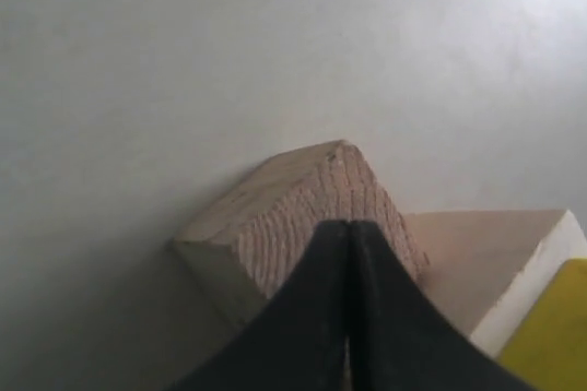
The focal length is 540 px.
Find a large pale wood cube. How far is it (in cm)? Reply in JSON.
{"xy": [244, 246], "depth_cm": 13.3}
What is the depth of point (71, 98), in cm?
16.2
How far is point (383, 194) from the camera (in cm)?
15.9
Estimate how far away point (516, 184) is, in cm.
27.3
